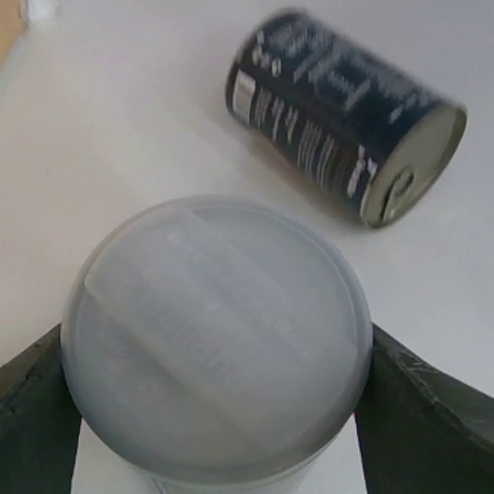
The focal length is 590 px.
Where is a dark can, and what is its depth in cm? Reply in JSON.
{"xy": [366, 132], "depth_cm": 27.2}
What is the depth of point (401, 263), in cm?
31.0
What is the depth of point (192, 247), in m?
0.131
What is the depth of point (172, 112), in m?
0.381
